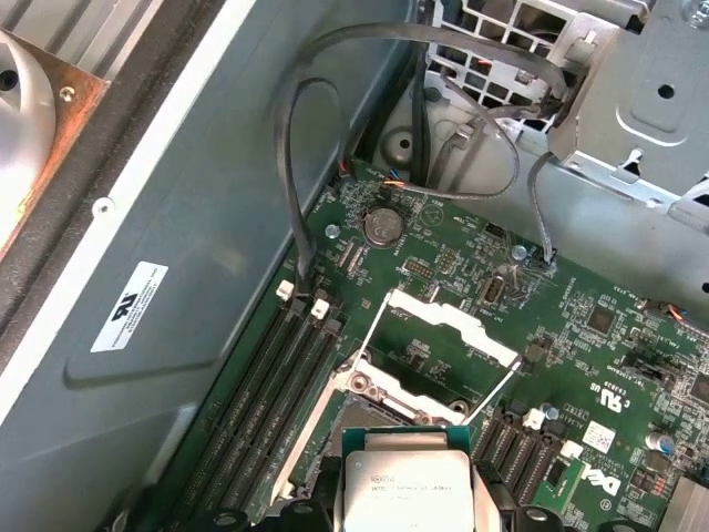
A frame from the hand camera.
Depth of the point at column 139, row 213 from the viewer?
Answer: 4.5 inches, roughly.
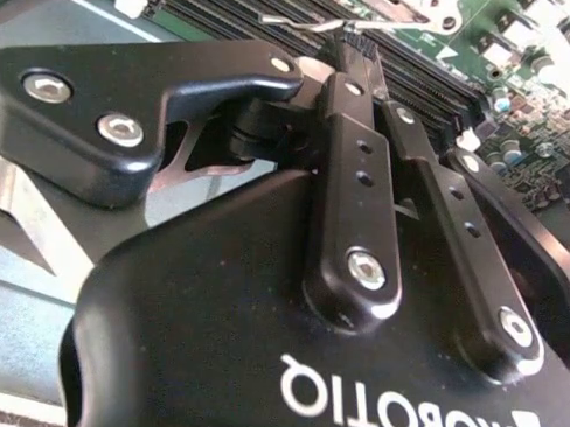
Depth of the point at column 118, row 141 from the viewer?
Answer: 2.7 inches, roughly.
